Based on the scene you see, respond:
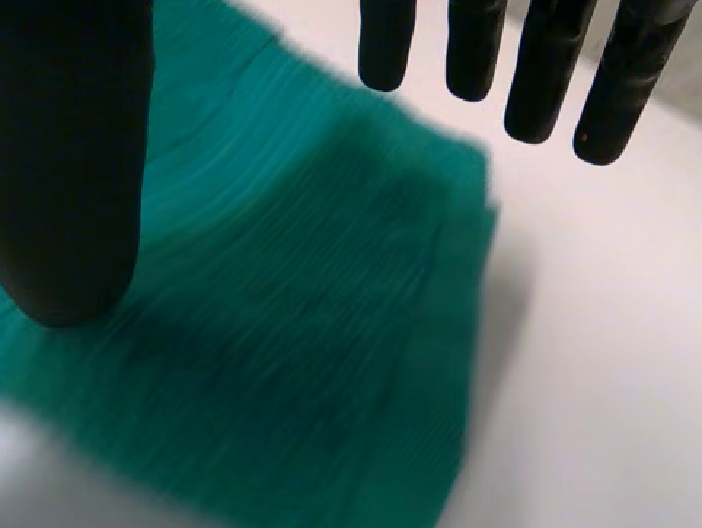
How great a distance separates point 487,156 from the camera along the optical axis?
11.22 inches

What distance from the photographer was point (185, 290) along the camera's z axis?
0.157 m

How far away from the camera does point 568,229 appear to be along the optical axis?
0.262 metres

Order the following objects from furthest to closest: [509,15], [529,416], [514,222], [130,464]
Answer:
[509,15] → [514,222] → [529,416] → [130,464]

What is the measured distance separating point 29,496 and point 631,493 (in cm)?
14.9

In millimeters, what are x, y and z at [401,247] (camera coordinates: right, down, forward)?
(18, -6, 204)

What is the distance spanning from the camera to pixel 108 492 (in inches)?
4.58

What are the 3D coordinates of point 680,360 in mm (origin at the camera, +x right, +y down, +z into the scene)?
(127, 37, 215)

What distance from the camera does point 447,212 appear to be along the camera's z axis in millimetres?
232

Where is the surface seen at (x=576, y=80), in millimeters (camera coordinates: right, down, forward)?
(183, -149, 458)

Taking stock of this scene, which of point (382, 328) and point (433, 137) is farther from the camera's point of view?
point (433, 137)

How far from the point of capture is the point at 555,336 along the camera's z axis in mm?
202

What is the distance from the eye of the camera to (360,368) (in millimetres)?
160

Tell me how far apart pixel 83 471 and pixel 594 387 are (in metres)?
0.151

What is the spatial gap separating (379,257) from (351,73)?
0.472 feet

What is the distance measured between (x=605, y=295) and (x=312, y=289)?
130mm

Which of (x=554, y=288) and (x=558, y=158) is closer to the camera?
(x=554, y=288)

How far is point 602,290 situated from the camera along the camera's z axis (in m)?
0.234

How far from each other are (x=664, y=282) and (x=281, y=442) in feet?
0.675

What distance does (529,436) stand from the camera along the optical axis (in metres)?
0.162

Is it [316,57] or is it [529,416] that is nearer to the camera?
[529,416]

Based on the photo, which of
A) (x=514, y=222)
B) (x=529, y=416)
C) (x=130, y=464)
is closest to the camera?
(x=130, y=464)
